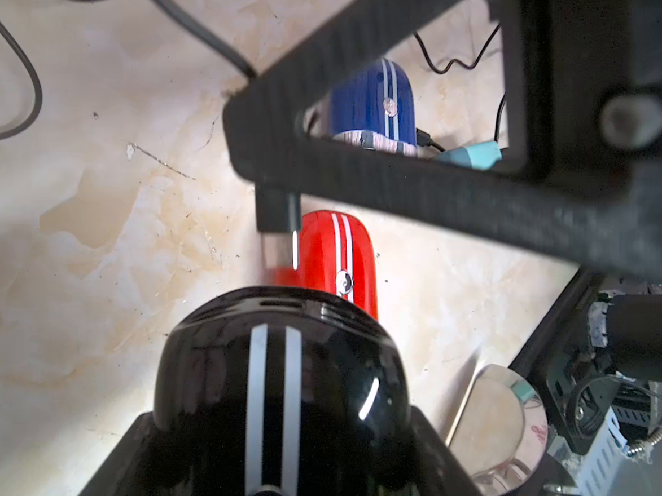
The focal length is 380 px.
(1) Give the range difference of point (429, 305) relative to point (456, 208). Answer in a sentence.
Solution: It's 0.203 m deeper.
(2) Can you tell me whether point (150, 73) or point (564, 484) is closer to the camera? Tell me briefly.
Solution: Going with point (150, 73).
(3) What distance separates point (365, 257) from the camera? Tell me briefly.
Solution: Looks like 0.200 m.
